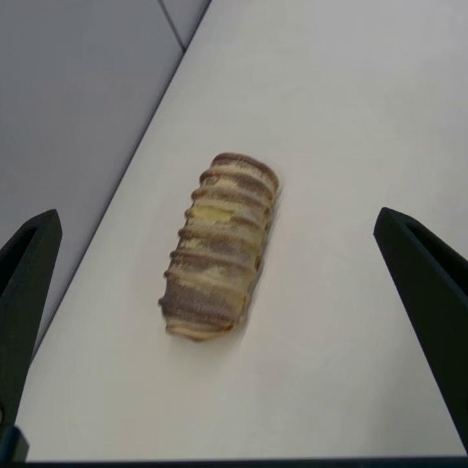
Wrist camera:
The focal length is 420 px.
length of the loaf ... 0.15 meters.
